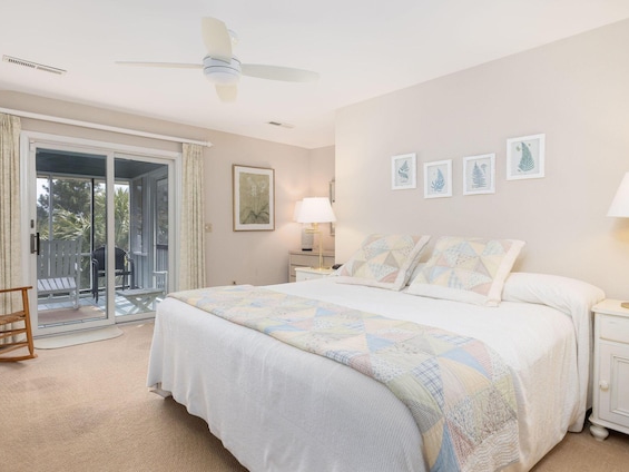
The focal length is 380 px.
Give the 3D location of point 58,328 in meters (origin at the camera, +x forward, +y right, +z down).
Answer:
(3.99, -2.65, 0.96)

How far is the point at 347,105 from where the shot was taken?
398cm

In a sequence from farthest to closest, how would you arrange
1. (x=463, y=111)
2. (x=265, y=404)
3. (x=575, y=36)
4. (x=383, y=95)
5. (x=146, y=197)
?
1. (x=146, y=197)
2. (x=383, y=95)
3. (x=463, y=111)
4. (x=575, y=36)
5. (x=265, y=404)

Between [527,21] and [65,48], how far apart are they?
311 centimetres

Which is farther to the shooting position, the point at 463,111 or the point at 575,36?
the point at 463,111

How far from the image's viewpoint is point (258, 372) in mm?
1569

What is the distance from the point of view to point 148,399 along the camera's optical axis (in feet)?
8.40

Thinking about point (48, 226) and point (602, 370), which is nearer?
point (602, 370)

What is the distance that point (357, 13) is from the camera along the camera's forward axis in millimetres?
2284

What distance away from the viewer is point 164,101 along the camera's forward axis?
3877 millimetres

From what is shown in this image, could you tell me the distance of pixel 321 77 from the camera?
3230 mm

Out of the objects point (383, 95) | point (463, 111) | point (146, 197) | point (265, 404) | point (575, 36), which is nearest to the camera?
point (265, 404)

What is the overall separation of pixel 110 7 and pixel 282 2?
100 centimetres

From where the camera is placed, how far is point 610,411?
6.54 feet

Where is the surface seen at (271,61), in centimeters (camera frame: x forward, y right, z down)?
(294, -33, -135)

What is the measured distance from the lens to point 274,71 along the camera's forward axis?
7.43 feet

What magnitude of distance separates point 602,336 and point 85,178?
4778 millimetres

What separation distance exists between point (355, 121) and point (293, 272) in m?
2.37

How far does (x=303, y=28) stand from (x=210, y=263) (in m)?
3.28

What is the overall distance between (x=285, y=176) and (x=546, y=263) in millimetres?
3867

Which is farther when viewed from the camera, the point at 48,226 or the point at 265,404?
the point at 48,226

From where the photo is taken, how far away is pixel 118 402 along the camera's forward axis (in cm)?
251

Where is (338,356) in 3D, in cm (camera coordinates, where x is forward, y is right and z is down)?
(134, 9, 43)
